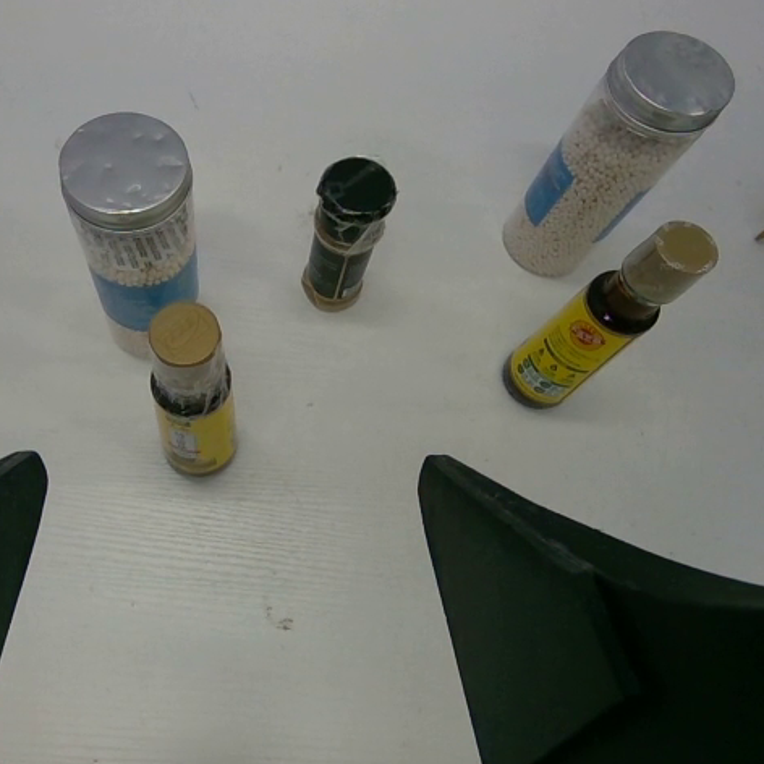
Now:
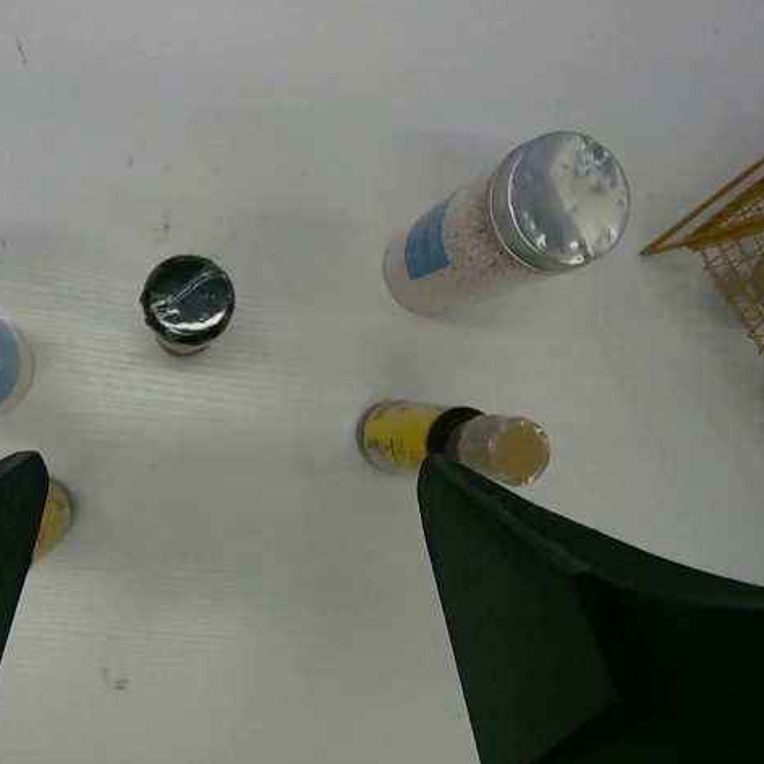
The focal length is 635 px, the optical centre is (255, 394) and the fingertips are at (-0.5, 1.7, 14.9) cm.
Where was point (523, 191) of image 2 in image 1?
[636, 69]
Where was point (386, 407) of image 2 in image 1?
[528, 336]
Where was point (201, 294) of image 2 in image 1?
[366, 183]
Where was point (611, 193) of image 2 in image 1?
[713, 68]
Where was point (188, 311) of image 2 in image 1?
[358, 193]
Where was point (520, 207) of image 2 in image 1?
[637, 78]
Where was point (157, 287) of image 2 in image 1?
[331, 177]
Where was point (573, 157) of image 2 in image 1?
[673, 47]
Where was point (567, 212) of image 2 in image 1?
[679, 80]
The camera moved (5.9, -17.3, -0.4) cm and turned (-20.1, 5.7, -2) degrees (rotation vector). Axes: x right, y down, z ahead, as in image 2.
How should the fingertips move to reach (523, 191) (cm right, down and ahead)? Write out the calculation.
In image 1: (636, 69)
Lens distortion: small
Without the rotation = (636, 69) rotated by (20.1, -5.7, 2) degrees = (666, -236)
Disparity in y = -236 - 191 = -427 px
Pixels from centre = -236 - 394 = -630 px
Depth = (focal length × move down - pixels from centre × move ahead) / disparity = (635 × (-17.3) - (-630) × (-0.4)) / (-427) = (-10985.5 - 252) / (-427) = -11237.5 / (-427) = 26.3 cm
Right of the camera = (x - centre x) × depth / focal length = (523 - 255) × 26.3 / 635 = 11.1 cm
Down from the camera = (y - centre y) × depth / focal length = (191 - 394) × 26.3 / 635 = -8.4 cm
From the fingertips = (right, down, depth) - fingertips = (11.1, -8.4, 26.3) - (-0.5, 1.7, 14.9) = (11.6, -10.1, 11.4) cm
Between the fingers? no
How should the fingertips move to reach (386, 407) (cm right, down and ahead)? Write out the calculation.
In image 1: (528, 336)
Lens distortion: small
Without the rotation = (528, 336) rotated by (20.1, -5.7, 2) degrees = (484, 110)
Disparity in y = 110 - 407 = -297 px
Pixels from centre = 110 - 394 = -284 px
Depth = (focal length × move down - pixels from centre × move ahead) / disparity = (635 × (-17.3) - (-284) × (-0.4)) / (-297) = (-10985.5 - 113.6) / (-297) = -11099.1 / (-297) = 37.4 cm
Right of the camera = (x - centre x) × depth / focal length = (386 - 255) × 37.4 / 635 = 7.7 cm
Down from the camera = (y - centre y) × depth / focal length = (407 - 394) × 37.4 / 635 = 0.8 cm
From the fingertips = (right, down, depth) - fingertips = (7.7, 0.8, 37.4) - (-0.5, 1.7, 14.9) = (8.2, -0.9, 22.5) cm
Between the fingers? no
